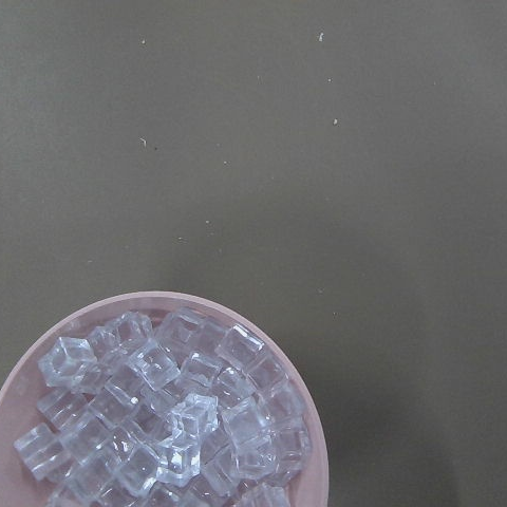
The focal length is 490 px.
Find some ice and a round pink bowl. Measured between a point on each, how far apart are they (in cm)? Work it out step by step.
Ice: pixel (63, 364), depth ≈ 29.7 cm
Round pink bowl: pixel (7, 483), depth ≈ 29.0 cm
Offset across the image ≈ 7.5 cm
Depth offset = 29.7 - 29.0 = 0.7 cm
Straight-line distance = √(offset across the image² + depth offset²) = √(7.5² + 0.7²) = 7.5 cm
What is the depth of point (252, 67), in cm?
39.6
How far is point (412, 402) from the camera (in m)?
0.355
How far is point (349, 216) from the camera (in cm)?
37.5
